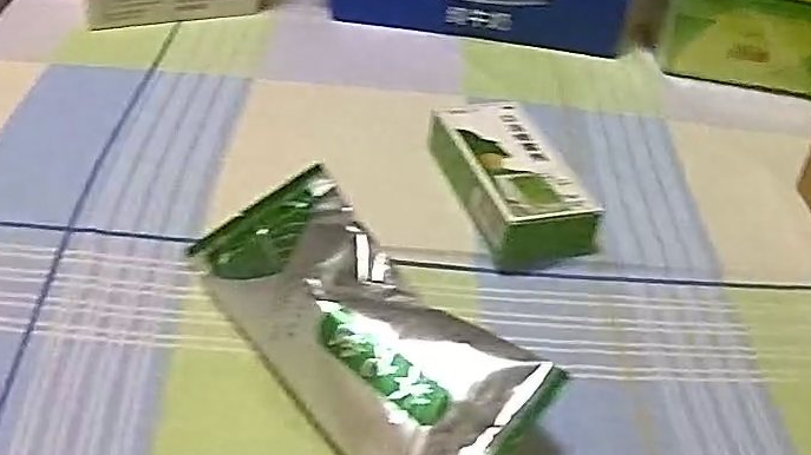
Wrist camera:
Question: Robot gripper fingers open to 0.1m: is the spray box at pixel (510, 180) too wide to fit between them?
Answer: no

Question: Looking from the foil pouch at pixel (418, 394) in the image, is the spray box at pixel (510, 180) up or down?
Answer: up

